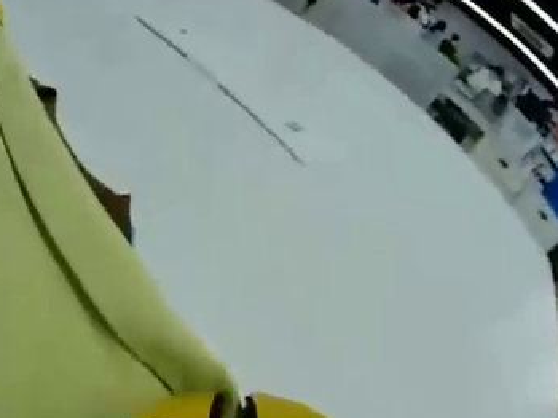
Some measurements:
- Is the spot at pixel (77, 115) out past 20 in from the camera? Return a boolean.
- False
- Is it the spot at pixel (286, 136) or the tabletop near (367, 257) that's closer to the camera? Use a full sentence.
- Of the spot at pixel (286, 136) and the tabletop near (367, 257), the lower depth value goes to the tabletop near (367, 257).
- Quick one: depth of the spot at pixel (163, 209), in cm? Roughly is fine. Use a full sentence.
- The z-distance from the camera to the spot at pixel (163, 209) is 18 cm.
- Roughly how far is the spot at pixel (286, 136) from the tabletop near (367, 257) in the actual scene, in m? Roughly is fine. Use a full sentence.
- The distance of the spot at pixel (286, 136) from the tabletop near (367, 257) is about 0.13 m.
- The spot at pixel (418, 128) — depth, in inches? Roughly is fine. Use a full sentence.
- Looking through the camera, the spot at pixel (418, 128) is about 22 in away.
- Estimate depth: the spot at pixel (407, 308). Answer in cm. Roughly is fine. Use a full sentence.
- The camera sees the spot at pixel (407, 308) at a depth of 23 cm.
